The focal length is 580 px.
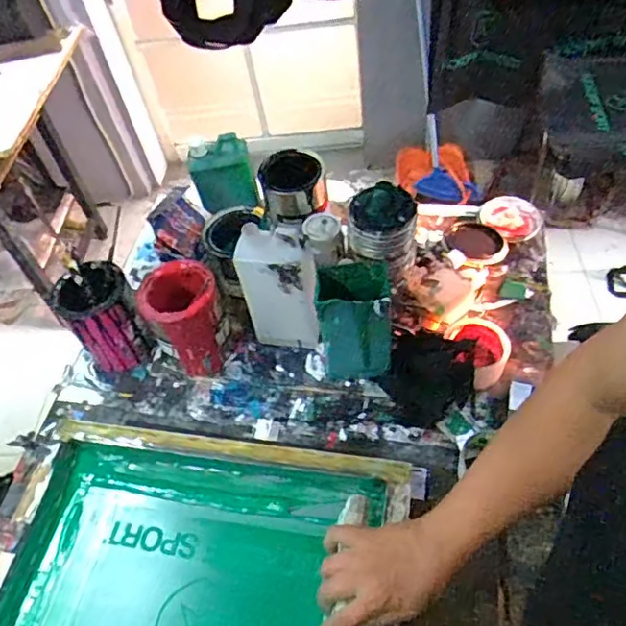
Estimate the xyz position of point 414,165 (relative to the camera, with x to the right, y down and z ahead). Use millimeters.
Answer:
(437, -636, 2493)

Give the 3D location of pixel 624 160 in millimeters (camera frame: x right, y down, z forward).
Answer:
(1187, -580, 2200)

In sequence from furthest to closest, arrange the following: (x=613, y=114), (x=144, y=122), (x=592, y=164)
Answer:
(x=144, y=122), (x=592, y=164), (x=613, y=114)

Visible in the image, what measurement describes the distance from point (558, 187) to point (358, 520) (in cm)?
202.0

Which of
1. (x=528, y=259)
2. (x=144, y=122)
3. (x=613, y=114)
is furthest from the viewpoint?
(x=144, y=122)

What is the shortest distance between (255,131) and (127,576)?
231.9 cm

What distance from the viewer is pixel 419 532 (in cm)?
56.6

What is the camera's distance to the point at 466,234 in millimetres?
990

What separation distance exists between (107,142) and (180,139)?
37.2cm

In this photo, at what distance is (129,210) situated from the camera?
2600mm

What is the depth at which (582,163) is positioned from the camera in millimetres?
2161

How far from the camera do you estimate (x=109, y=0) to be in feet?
6.99

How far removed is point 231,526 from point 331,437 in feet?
0.60

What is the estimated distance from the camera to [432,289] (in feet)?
2.87

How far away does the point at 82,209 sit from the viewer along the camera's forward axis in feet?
7.84

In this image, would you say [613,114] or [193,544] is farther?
[613,114]

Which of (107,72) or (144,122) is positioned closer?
(107,72)

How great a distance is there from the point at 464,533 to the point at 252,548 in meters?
0.30

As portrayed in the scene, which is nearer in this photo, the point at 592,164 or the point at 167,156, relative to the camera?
the point at 592,164

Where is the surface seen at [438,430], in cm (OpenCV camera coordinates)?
(17.7, 16.6, 81.5)

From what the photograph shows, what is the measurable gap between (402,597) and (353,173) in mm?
2209

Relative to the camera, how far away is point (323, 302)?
2.341ft

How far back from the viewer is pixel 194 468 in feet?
2.66
